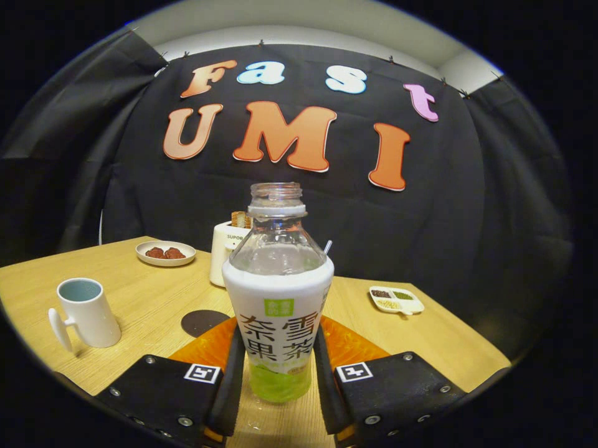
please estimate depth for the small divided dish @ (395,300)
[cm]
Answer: 45.2 cm
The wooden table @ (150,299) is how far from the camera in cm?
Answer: 27.2 cm
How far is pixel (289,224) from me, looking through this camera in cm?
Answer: 9.2 cm
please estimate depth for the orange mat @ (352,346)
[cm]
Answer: 9.1 cm
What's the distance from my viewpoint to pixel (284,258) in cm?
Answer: 8.5 cm
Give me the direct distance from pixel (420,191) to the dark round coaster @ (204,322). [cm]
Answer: 78.1 cm
